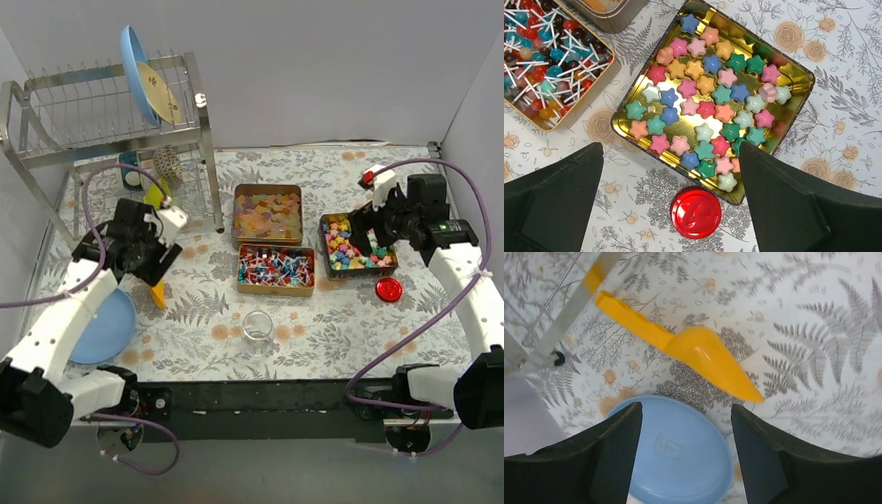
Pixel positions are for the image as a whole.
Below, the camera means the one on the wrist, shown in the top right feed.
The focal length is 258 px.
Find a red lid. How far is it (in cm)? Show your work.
Location: (695, 212)
Edges: (674, 198), (717, 228)
Apparent size = √((717 - 674)² + (228 - 198)²) = 52 px
Physical size ≈ 6.4 cm
Distance from the camera = focal length × physical size / apparent size = 258 × 6.4 / 52 = 31.8 cm
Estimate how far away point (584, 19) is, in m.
0.320
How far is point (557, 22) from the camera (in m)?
0.303
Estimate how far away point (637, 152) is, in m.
0.323
